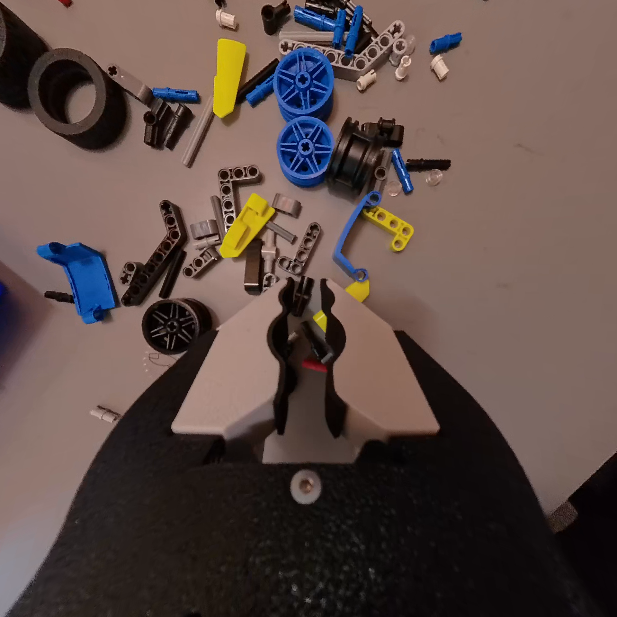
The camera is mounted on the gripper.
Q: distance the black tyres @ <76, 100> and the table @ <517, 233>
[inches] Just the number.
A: 10.4
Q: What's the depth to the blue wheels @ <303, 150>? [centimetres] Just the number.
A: 13.8
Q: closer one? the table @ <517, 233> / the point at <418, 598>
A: point at <418, 598>
